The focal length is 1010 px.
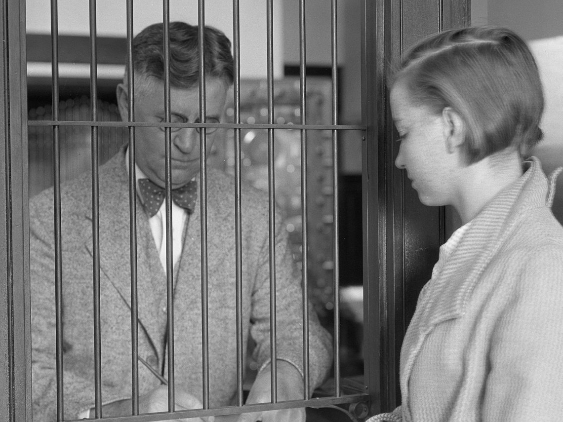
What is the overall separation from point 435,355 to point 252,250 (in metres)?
0.88

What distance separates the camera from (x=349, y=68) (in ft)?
11.7

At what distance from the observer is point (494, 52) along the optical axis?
4.79ft

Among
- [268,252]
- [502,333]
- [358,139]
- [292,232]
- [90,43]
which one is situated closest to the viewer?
[502,333]

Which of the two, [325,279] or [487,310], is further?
[325,279]

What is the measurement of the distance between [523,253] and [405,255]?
0.53 meters

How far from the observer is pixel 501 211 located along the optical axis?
1.46m

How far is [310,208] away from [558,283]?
2877 mm

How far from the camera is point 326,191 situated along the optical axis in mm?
4062

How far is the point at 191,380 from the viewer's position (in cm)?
228

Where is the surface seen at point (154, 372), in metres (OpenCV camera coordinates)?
(-0.24, 0.31, 1.92)

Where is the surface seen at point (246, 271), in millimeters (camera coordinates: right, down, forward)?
(-79, 136, 2269)

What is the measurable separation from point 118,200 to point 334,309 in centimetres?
64

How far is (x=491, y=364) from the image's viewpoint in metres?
1.34

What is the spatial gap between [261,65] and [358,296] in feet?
4.11

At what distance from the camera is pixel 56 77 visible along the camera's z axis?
170cm

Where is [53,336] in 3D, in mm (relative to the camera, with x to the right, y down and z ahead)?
(-462, 254, 2046)

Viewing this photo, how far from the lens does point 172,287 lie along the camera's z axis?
1792mm

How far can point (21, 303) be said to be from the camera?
1568mm

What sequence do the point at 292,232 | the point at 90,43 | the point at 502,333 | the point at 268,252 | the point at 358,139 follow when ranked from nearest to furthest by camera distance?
the point at 502,333 < the point at 90,43 < the point at 268,252 < the point at 358,139 < the point at 292,232

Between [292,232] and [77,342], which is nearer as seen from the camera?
[77,342]

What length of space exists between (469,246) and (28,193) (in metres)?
0.68

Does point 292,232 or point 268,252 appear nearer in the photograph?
point 268,252
